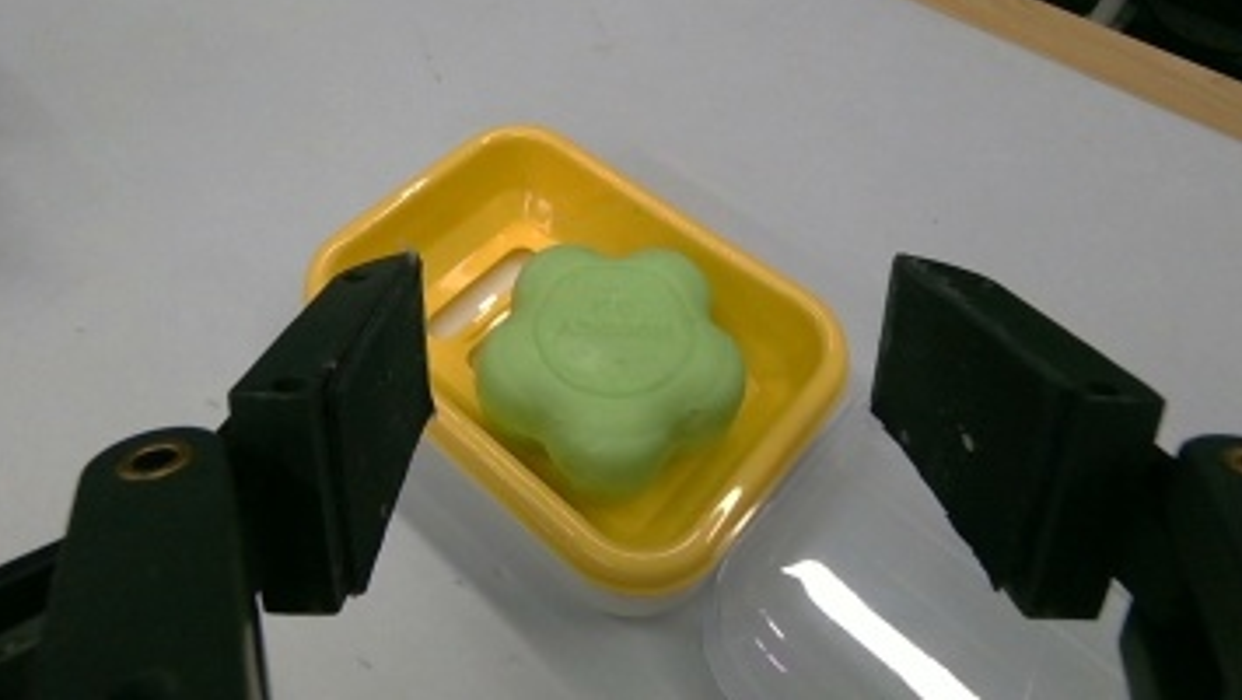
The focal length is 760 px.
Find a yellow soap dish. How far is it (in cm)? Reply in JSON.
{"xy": [425, 218], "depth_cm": 22.4}
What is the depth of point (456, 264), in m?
0.235
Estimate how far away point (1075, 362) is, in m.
0.071
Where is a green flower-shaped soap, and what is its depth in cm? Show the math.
Location: (610, 362)
Opposite edges: (509, 433), (710, 281)
Size in the image = √((710 − 509)² + (433 − 281)²) = 252 px
Physical size ≈ 6.2 cm
Distance = focal length × physical size / size in the image = 760 × 6.2 / 252 = 18.7 cm
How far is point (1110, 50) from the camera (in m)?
0.341
